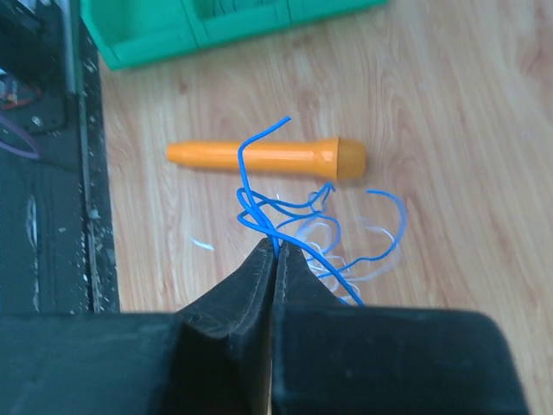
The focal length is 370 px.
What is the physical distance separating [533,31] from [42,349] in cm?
56.2

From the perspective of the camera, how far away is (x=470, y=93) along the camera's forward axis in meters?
0.428

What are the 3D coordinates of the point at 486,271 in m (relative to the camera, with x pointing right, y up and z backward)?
(0.225, -0.068, -0.387)

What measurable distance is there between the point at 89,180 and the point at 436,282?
0.446m

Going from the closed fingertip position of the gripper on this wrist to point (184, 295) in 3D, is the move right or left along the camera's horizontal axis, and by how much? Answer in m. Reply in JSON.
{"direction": "left", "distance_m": 0.106}

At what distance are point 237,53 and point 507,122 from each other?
1.126ft

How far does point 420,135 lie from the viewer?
0.428 meters

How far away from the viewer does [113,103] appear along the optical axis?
1.659 ft

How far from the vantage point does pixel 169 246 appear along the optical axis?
45.1cm

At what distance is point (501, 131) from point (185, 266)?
0.399m

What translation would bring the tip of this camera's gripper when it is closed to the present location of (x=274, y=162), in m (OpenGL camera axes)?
(-0.001, 0.068, -0.268)

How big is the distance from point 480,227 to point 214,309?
0.396 meters

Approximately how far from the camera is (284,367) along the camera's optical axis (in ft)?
0.102

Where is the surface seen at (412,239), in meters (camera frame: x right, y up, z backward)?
(0.151, -0.035, -0.406)

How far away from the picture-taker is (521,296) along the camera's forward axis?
0.376 m

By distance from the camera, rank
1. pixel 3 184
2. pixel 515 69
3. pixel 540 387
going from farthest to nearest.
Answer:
1. pixel 3 184
2. pixel 515 69
3. pixel 540 387

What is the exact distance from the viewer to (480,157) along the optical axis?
1.348 feet

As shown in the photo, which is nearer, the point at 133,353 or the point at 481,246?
the point at 133,353

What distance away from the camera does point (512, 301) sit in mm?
377

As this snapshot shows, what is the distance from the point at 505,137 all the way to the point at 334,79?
0.691ft

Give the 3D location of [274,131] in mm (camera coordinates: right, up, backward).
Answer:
(-2, 93, -459)

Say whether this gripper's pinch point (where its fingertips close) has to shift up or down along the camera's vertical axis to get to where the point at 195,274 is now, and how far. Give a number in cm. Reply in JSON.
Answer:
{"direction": "down", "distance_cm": 6.2}

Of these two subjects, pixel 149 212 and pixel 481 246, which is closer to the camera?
pixel 481 246

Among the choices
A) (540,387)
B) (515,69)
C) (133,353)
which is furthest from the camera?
(515,69)

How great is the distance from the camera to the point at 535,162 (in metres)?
0.400

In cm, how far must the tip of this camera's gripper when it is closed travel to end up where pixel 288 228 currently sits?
28.3

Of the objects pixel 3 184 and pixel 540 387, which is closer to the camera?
pixel 540 387
